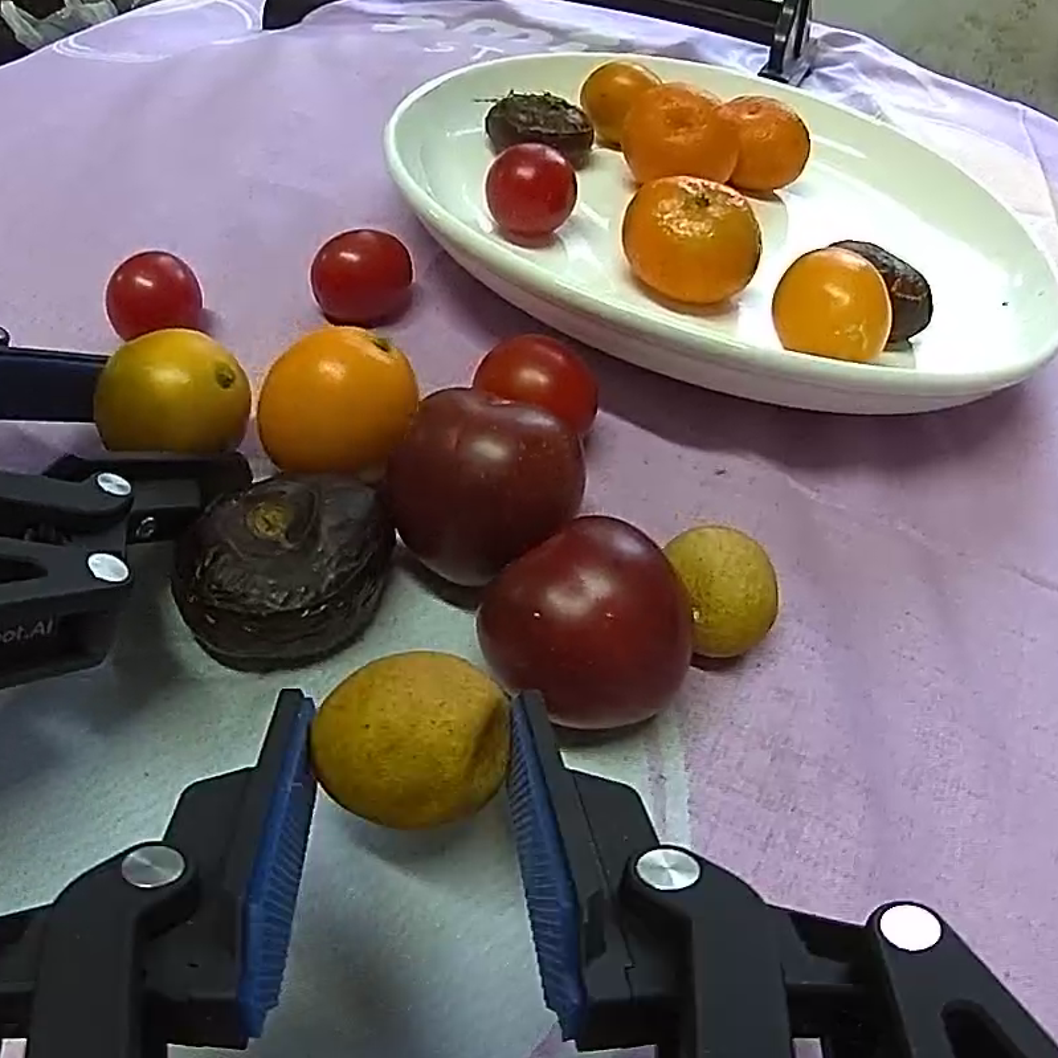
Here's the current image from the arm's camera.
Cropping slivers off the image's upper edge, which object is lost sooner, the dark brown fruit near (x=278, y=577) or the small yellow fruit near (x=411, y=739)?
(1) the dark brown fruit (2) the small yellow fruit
1
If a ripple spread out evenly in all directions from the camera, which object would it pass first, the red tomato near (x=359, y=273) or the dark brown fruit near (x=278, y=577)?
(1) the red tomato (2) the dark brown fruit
2
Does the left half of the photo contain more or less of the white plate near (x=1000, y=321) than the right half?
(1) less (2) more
1
